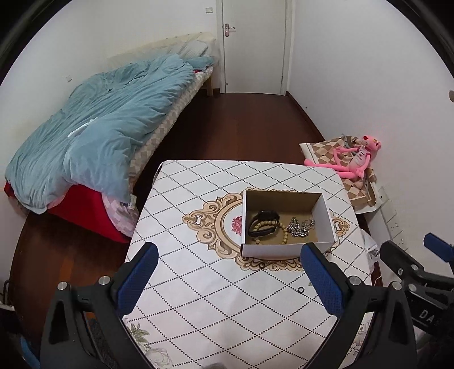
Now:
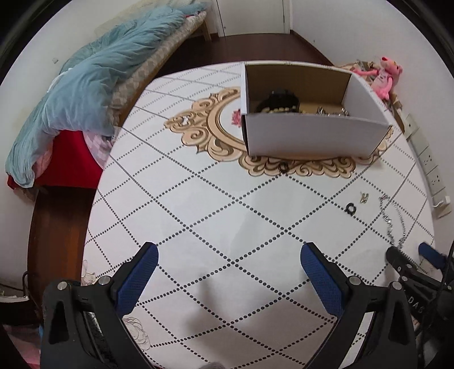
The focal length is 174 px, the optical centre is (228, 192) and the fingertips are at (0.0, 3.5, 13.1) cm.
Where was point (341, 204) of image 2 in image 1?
[295, 287]
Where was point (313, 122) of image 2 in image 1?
[283, 247]
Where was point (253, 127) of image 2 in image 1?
[247, 249]
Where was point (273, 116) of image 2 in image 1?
[260, 246]
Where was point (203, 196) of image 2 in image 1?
[212, 279]
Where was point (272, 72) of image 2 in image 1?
[264, 195]
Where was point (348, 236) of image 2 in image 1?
[297, 305]
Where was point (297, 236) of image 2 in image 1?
[266, 305]
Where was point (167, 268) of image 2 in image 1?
[189, 319]
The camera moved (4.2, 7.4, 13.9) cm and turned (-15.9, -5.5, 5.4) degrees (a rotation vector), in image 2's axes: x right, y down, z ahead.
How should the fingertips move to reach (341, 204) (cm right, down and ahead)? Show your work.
Same point in image 1: (295, 287)
Lens distortion: significant, but it mostly cancels in the depth
Without the rotation = (295, 287) rotated by (15.9, 5.5, -5.4) degrees = (313, 227)
Disparity in x = 313 - 341 = -28 px
Pixels from centre = 313 - 228 = 85 px
Depth = (focal length * move right - pixels from centre * move ahead) / disparity = (174 * 4.2 - 85 * 13.9) / (-28) = (730.8 - 1181.5) / (-28) = -450.7 / (-28) = 16.1 cm
Right of the camera ~ 12.4 cm
Down from the camera ~ 1.3 cm
From the fingertips = (right, down, depth) - fingertips = (12.4, 1.3, 16.1) - (0.0, 3.5, 13.1) = (12.4, -2.2, 3.0) cm
Between the fingers? no
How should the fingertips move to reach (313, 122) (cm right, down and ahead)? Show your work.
Same point in image 1: (283, 247)
Lens distortion: too large to triangulate
Depth by eye ~ 14.6 cm
Right of the camera ~ 8.4 cm
Down from the camera ~ -6.9 cm
From the fingertips = (right, down, depth) - fingertips = (8.4, -6.9, 14.6) - (0.0, 3.5, 13.1) = (8.4, -10.4, 1.5) cm
Between the fingers? no
